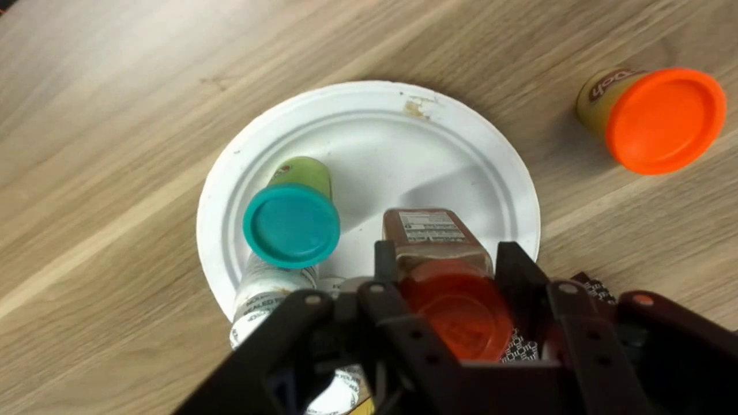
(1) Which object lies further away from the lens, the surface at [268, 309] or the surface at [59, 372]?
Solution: surface at [59, 372]
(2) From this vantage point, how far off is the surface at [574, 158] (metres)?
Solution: 0.264
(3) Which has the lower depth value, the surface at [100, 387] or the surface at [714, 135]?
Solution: surface at [714, 135]
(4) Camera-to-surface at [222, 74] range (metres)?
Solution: 0.240
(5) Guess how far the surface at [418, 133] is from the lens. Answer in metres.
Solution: 0.248
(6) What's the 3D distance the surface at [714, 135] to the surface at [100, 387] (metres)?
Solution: 0.461
